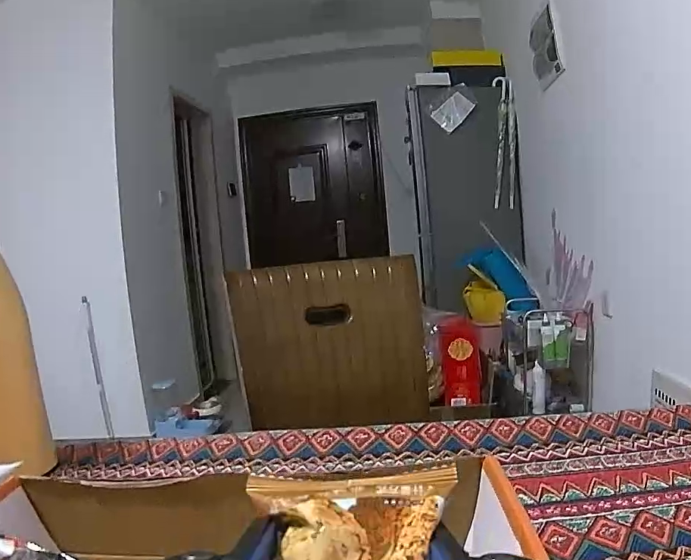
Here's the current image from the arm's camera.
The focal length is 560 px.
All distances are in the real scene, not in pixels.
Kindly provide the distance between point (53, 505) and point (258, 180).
15 feet
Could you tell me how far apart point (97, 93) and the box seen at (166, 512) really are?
9 feet
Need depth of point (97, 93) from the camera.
9 feet
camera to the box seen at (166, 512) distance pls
1 foot
